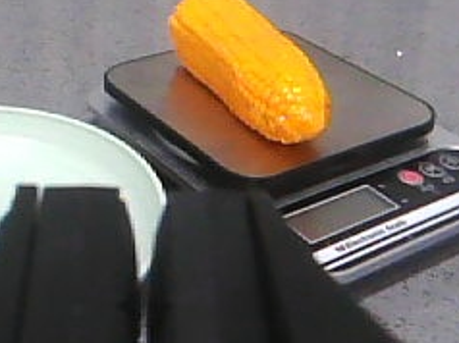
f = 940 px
[request] Is the breadth of the corn at (230, 47) smaller than 11 centimeters? Return a boolean.
[reply] True
[request] what is distance of the scale at (388, 185) to the camera
Report lengths in centimeters.
[reply] 45.0
